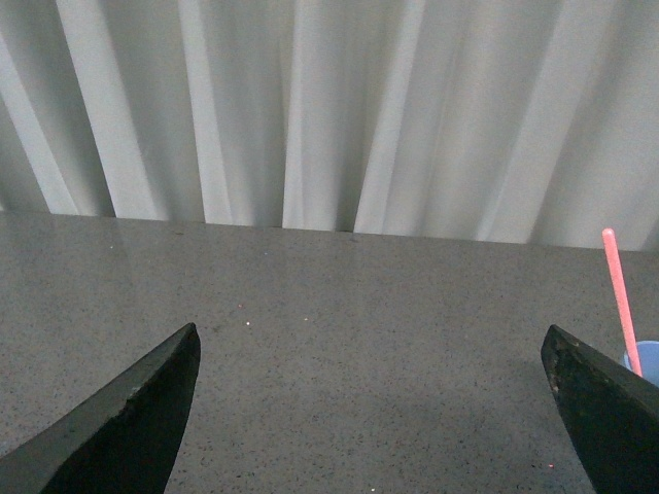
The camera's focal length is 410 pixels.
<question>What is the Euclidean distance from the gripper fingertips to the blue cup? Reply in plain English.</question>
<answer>I estimate 13.7 inches.</answer>
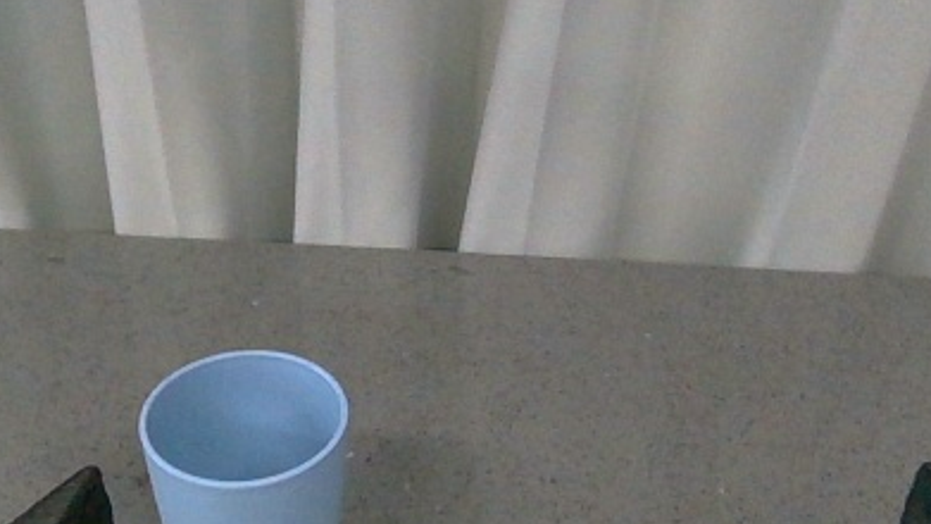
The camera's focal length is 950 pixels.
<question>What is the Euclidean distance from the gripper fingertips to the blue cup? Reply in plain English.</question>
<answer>I estimate 12.6 inches.</answer>
